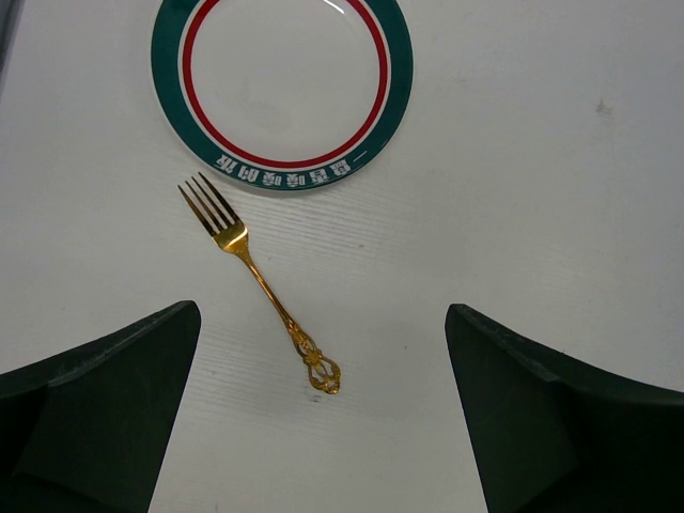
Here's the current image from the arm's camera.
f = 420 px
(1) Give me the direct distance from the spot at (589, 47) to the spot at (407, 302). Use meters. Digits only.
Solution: 0.277
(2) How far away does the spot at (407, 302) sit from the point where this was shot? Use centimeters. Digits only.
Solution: 34.9
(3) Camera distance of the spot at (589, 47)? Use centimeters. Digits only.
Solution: 36.3
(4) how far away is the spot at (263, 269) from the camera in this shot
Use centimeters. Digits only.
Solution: 33.6
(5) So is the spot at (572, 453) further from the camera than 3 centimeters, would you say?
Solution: Yes.
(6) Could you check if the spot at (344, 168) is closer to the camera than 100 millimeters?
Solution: No.
